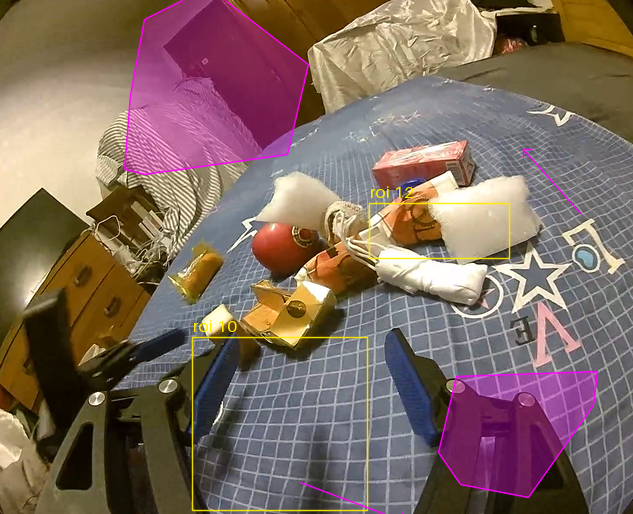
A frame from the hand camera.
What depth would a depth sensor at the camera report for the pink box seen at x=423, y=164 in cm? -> 27.3
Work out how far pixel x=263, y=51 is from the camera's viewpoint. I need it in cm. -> 156.5
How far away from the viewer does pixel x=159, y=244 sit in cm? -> 126.6
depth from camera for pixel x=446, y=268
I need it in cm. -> 16.5
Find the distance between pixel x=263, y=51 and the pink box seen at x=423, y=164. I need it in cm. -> 204.1
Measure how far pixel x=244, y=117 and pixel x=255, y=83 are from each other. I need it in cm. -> 38.6
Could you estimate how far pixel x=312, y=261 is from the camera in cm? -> 22.3
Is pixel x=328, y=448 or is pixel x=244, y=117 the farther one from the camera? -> pixel x=244, y=117
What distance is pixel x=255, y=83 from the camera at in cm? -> 216.9
